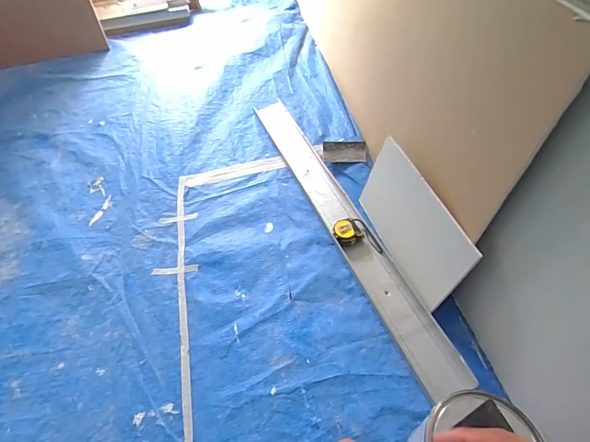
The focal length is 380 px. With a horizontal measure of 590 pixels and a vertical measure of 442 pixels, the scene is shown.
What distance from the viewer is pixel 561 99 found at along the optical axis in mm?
504

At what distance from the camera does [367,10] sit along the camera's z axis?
3.763ft

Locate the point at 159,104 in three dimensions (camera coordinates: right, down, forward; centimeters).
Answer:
(-53.5, -45.8, 148.1)

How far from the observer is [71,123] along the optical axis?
1.440 m

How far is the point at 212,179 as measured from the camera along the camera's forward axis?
1192 millimetres

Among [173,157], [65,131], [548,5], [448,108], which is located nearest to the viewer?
[548,5]

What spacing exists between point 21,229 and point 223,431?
856 millimetres

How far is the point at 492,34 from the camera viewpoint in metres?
0.673

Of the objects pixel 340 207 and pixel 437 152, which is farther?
pixel 340 207

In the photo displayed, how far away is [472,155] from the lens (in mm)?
756

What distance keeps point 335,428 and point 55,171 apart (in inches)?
46.24

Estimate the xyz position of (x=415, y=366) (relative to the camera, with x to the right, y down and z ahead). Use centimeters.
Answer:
(25.1, 30.4, 78.4)

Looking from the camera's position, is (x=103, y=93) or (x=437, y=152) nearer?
(x=437, y=152)

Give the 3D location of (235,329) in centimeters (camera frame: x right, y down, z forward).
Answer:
(-13.8, 25.1, 87.3)

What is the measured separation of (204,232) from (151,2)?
4.792 feet

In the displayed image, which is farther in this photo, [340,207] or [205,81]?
[205,81]

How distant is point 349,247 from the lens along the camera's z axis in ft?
3.282

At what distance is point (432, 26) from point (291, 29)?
3.504 feet

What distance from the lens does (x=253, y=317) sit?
887mm

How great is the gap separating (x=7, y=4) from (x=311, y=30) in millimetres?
1332

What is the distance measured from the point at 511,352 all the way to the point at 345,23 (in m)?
1.103

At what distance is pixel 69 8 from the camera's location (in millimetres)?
1690

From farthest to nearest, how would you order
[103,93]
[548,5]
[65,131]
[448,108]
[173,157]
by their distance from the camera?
[103,93] → [65,131] → [173,157] → [448,108] → [548,5]
